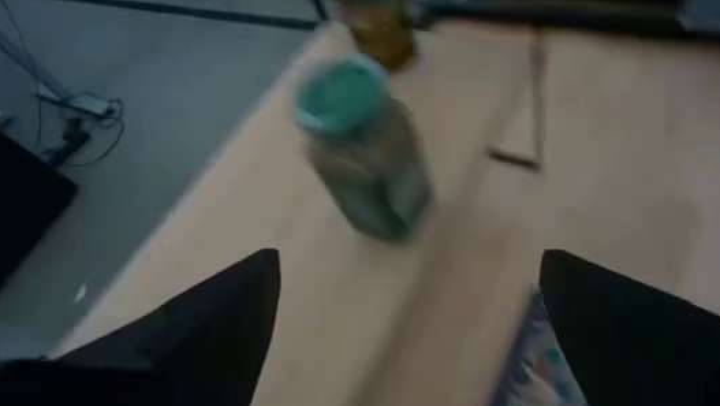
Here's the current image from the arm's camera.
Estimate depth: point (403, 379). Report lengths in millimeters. 365 mm
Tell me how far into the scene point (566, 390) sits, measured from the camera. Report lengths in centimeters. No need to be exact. 32 cm
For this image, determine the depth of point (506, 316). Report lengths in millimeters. 366 mm
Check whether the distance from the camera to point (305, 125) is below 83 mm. no
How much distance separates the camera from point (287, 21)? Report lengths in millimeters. 2184 mm
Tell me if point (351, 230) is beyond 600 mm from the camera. no
